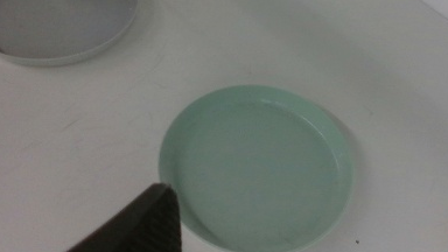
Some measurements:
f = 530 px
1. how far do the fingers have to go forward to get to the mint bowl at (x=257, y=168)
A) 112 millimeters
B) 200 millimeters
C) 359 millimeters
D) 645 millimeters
C
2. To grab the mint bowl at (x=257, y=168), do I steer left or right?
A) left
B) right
A
